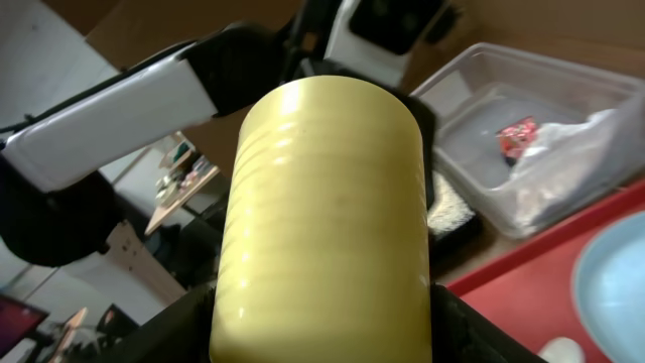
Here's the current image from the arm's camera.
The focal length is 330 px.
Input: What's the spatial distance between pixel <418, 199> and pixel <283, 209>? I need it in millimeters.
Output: Straight line: 40 mm.
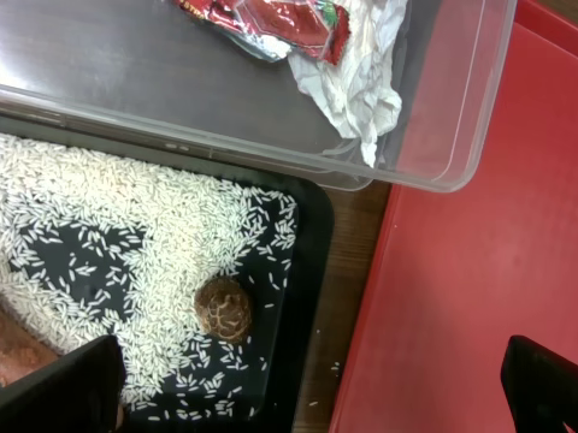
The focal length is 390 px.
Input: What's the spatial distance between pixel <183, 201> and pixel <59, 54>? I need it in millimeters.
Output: Straight line: 107 mm.
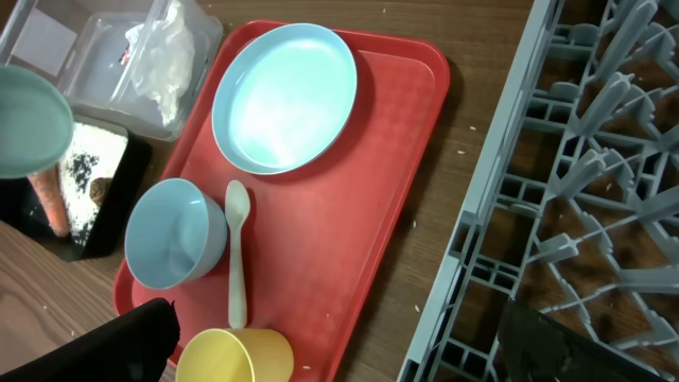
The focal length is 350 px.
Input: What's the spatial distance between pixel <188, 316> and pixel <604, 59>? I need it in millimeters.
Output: Straight line: 459 mm.
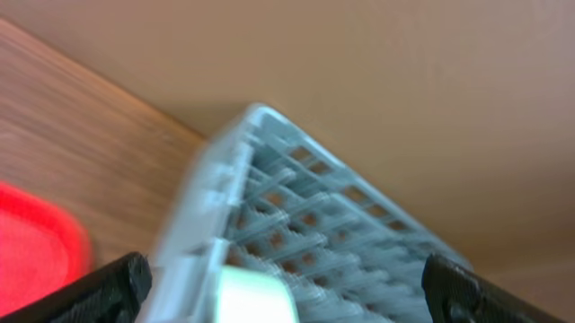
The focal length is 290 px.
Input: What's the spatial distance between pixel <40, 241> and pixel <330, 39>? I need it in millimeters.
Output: Straight line: 285 mm.
